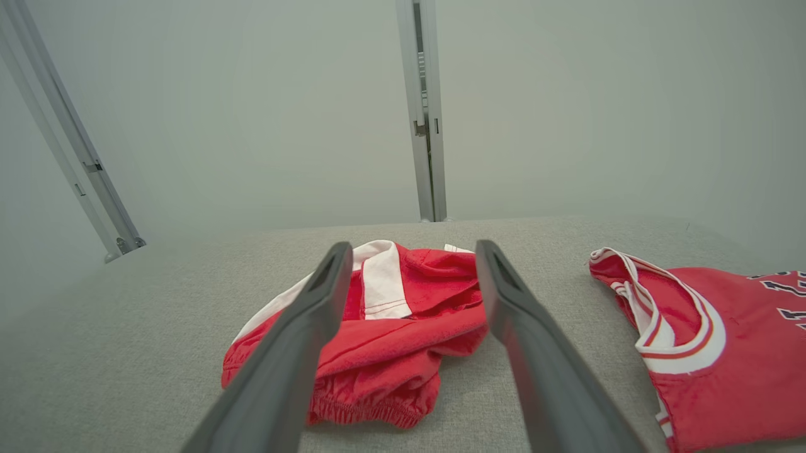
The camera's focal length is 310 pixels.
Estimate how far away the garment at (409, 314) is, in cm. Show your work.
Real span ≈ 14.5 cm
Opposite edges: (387, 421), (423, 249)
Apparent span = √((423 - 387)² + (421 - 249)²) = 176 px
Depth = focal length · real span / apparent span = 310 · 14.5 / 176 = 25.5 cm
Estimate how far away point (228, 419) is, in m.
0.053
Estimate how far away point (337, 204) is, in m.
0.868
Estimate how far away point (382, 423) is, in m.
0.230
